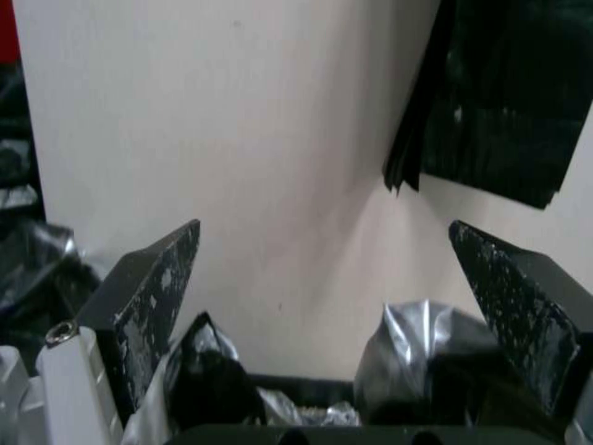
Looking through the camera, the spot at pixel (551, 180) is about 37.5 cm away.
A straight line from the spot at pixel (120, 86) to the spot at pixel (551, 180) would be 56.4 cm long.
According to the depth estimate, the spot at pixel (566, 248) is 51.2 cm from the camera.
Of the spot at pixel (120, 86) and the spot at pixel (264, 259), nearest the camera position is the spot at pixel (120, 86).
